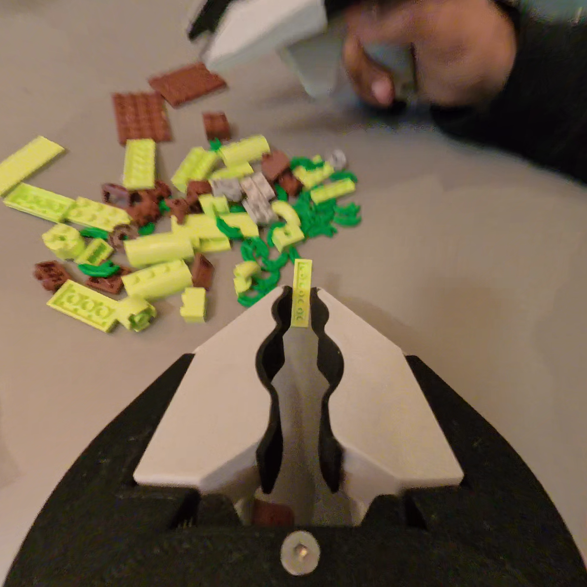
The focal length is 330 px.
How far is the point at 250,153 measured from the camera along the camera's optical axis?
0.765 feet

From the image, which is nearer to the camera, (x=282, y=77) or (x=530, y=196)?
(x=530, y=196)

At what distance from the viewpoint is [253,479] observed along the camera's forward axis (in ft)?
0.22

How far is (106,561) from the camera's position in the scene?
0.163 ft

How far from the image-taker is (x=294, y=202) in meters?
0.23

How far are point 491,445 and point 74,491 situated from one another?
0.08 meters

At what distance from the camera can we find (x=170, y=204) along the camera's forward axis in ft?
0.65

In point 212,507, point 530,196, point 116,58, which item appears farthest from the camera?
point 116,58

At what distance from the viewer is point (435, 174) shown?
0.26 meters

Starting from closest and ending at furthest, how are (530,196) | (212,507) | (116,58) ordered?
(212,507)
(530,196)
(116,58)

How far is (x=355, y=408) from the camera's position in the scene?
7.6cm

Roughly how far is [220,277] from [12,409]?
111 millimetres

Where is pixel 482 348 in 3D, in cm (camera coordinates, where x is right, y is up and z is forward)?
(11.1, -3.3, 18.6)

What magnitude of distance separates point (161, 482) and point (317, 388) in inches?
4.37

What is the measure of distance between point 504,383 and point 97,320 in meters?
0.22

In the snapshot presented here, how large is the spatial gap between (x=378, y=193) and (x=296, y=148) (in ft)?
0.22

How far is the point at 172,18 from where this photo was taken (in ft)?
1.02

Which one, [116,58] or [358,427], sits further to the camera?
[116,58]

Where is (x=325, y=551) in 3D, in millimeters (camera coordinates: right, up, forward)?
(5, -40, 47)

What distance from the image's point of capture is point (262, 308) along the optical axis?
4.68 inches

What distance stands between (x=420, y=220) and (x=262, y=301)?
156 mm

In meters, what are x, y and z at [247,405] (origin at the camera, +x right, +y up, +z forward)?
(-0.011, -0.027, 0.078)
